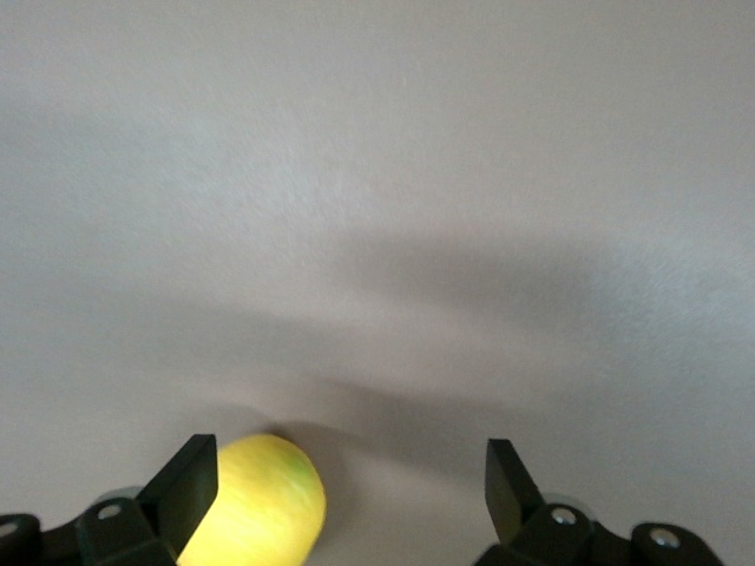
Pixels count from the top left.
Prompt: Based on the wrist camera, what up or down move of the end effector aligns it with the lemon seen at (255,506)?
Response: down by 2.3 centimetres

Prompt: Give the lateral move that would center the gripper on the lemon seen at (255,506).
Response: left by 3.8 centimetres

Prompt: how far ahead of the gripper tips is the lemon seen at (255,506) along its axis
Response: ~1.0 centimetres

